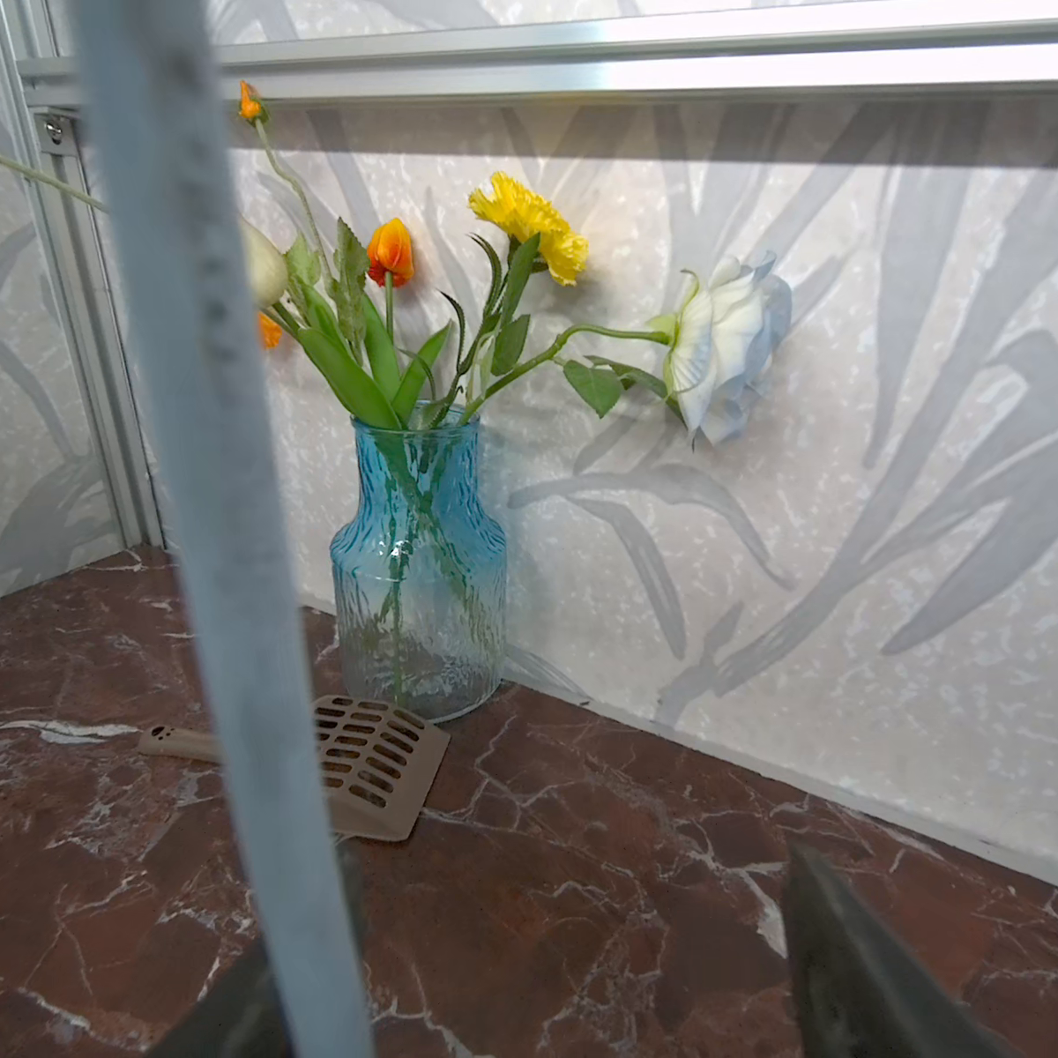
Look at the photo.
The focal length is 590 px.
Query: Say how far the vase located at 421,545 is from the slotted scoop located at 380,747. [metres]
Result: around 0.123 m
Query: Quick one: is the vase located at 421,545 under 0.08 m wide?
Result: no
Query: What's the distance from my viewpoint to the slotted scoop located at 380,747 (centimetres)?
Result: around 37.7 cm
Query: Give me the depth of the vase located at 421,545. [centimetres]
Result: around 40.0 cm
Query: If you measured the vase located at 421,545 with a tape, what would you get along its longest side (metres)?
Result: around 0.184 m
